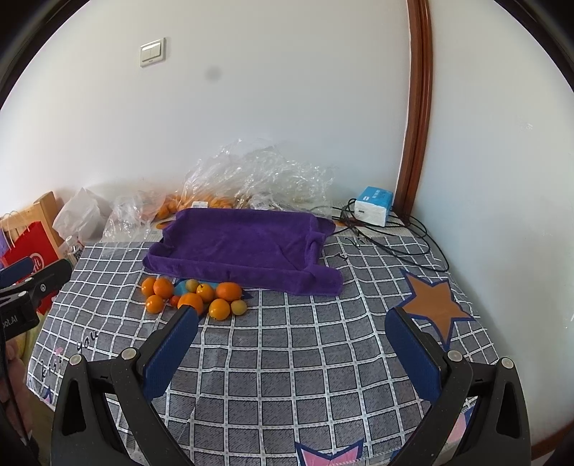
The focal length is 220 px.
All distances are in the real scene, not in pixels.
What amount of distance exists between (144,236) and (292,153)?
466 millimetres

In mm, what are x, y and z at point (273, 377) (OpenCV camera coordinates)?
(-22, 172, 246)

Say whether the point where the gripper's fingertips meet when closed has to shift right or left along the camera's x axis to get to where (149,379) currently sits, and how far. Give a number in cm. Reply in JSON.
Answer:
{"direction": "left", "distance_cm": 5.2}

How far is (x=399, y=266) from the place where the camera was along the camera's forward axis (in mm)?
421

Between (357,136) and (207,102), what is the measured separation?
44.9cm

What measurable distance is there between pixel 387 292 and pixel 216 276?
30.7 cm

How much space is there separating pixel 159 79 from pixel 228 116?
270 millimetres

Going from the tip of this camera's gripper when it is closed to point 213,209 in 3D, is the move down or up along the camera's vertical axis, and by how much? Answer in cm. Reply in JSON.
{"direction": "up", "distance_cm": 12.4}

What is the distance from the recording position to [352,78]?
485 millimetres

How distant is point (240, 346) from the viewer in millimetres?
283

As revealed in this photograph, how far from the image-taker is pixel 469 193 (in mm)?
392

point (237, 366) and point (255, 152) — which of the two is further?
point (255, 152)

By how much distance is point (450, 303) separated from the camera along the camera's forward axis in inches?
13.15

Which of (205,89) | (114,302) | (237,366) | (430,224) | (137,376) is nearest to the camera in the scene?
(137,376)

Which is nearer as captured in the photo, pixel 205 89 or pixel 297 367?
pixel 297 367

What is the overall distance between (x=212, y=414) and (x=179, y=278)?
26.0 cm

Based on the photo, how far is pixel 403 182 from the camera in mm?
642

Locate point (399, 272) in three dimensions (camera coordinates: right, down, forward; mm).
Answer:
(219, 57, 407)

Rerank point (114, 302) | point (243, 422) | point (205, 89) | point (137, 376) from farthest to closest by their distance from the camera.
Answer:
point (205, 89) → point (114, 302) → point (243, 422) → point (137, 376)

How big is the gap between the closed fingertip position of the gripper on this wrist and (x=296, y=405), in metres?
0.183

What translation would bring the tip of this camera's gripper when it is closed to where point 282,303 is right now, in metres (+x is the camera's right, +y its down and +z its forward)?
(-0.015, 0.059, 0.222)

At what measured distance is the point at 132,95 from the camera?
1.441ft

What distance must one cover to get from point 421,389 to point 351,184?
2.203 ft

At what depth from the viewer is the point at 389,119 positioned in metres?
0.555

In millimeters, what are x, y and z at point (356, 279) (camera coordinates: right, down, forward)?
(116, 62, 380)

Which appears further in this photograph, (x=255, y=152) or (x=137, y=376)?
(x=255, y=152)

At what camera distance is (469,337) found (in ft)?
0.890
